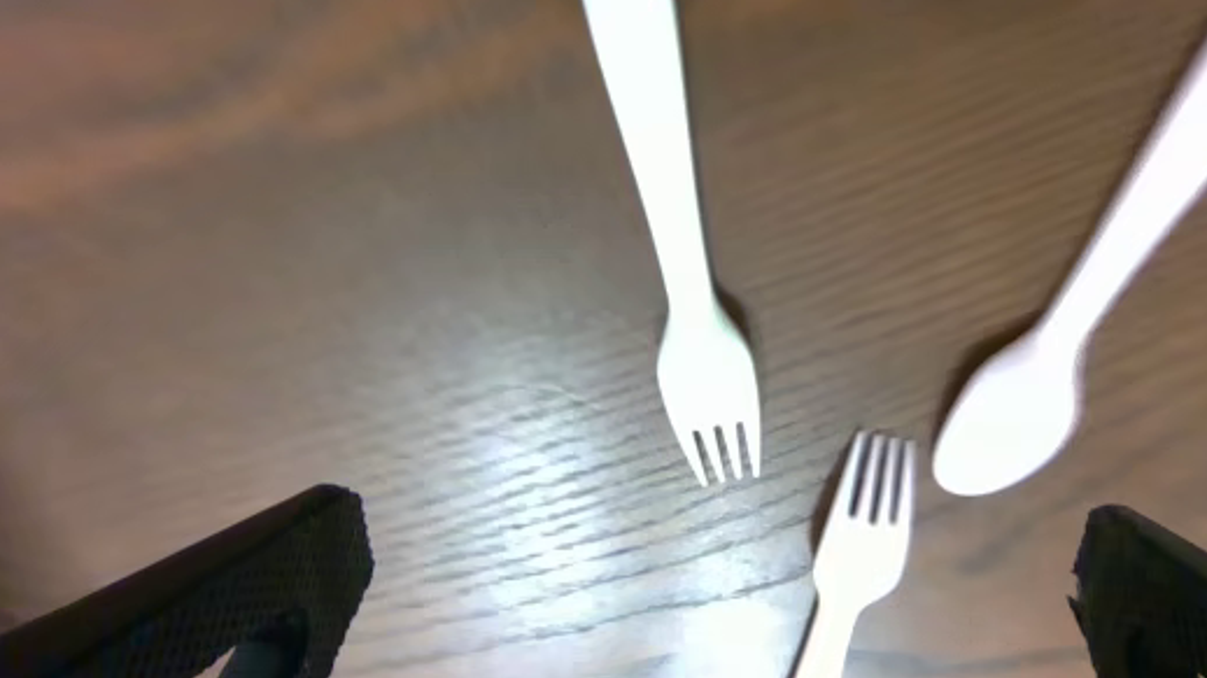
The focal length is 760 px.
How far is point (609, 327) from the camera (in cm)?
21.2
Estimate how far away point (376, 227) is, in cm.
20.2
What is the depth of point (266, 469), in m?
0.219
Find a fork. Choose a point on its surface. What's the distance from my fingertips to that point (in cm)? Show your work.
Where the fingertips would meet: at (713, 556), depth ≈ 9.5 cm
Fork: at (865, 539), depth ≈ 22.6 cm
Ahead = object depth − fingertip depth = 22.6 − 9.5 = 13.1 cm
Right of the fingertips ≈ 4.5 cm
Down from the fingertips ≈ 4.3 cm
Total distance = √(ahead² + right² + down²) = √(13.1² + 4.5² + 4.3²) = 14.5 cm
